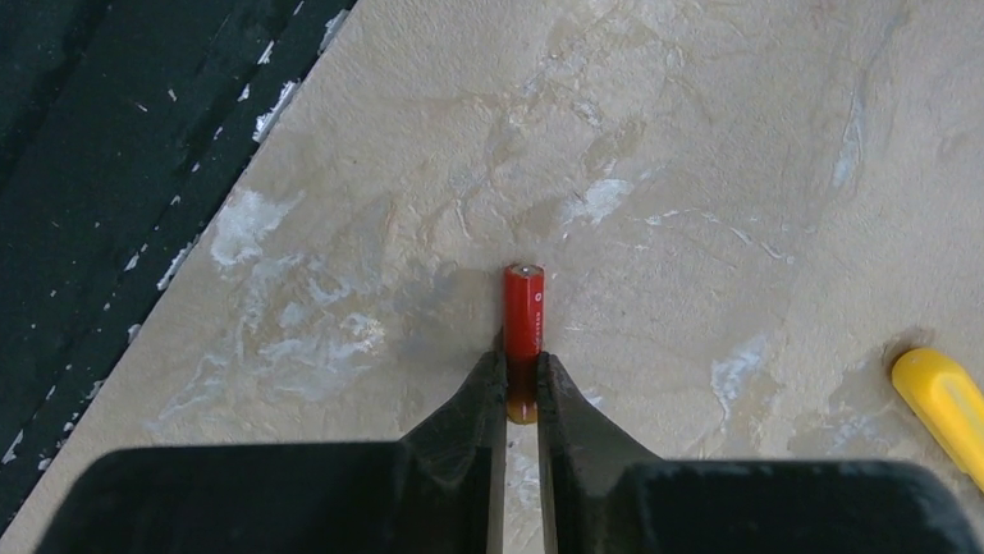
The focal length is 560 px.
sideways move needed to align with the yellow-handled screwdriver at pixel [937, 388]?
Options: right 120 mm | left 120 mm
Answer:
right 120 mm
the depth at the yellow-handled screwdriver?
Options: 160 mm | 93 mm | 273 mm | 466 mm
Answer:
160 mm
